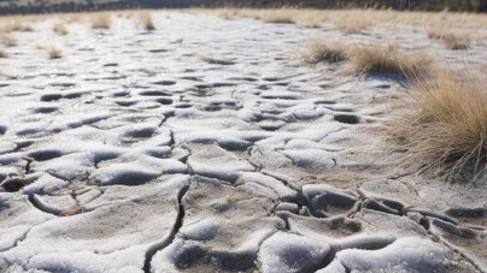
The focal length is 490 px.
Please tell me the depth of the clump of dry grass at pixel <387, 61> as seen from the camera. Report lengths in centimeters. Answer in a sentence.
The estimated depth of the clump of dry grass at pixel <387, 61> from the camera is 261.0 centimeters.

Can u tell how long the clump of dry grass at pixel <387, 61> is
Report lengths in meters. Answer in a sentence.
The estimated length of the clump of dry grass at pixel <387, 61> is 0.450 meters.

